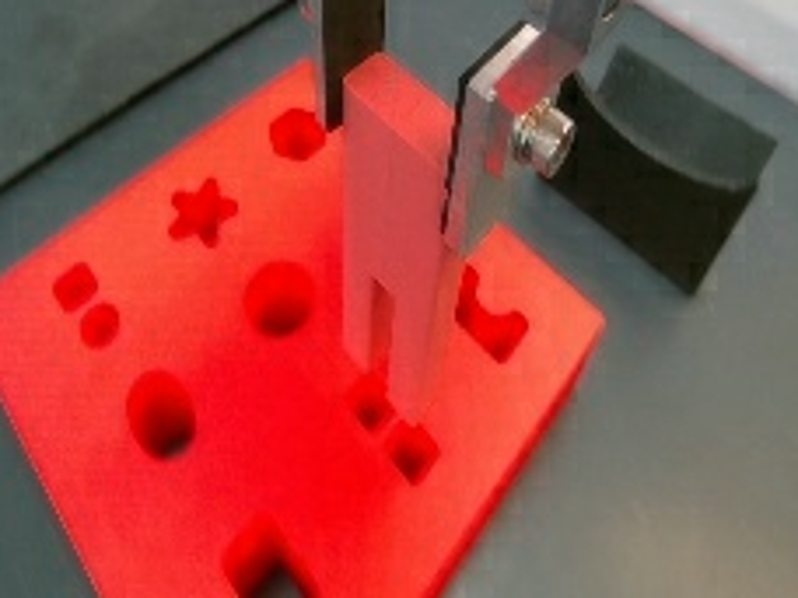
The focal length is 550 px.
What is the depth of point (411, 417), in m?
0.204
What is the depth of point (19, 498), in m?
0.274
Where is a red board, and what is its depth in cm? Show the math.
Location: (180, 389)
Opposite edges: (137, 178), (435, 588)
Size in the image = sqrt((435 - 137)**2 + (588 - 178)**2) = 507 px
Actual size ~ 22.9 cm
Depth = focal length * actual size / size in the image = 550 * 22.9 / 507 = 24.8 cm
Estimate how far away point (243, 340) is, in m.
0.264
